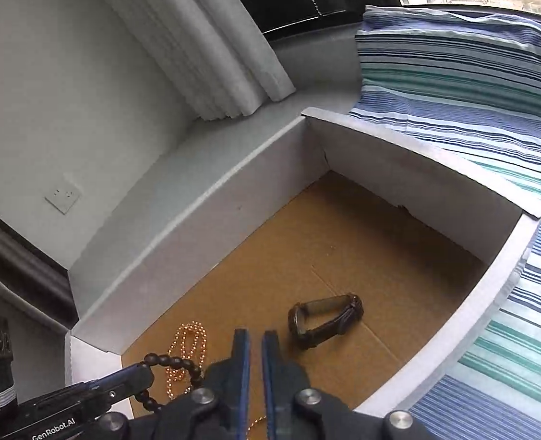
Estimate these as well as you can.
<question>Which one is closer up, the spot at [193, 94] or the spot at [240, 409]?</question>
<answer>The spot at [240, 409]</answer>
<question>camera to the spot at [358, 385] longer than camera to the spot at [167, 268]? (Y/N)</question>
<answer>N</answer>
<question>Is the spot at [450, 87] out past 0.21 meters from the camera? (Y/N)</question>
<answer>Y</answer>
